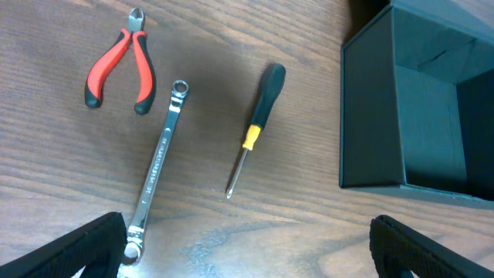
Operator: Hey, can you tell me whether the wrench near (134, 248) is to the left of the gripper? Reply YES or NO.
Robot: YES
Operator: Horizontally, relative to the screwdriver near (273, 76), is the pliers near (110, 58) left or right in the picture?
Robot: left
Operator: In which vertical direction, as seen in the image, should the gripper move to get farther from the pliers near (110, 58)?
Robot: down
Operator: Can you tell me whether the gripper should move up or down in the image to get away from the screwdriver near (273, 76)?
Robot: down
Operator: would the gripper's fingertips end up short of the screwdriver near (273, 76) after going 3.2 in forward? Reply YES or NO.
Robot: YES
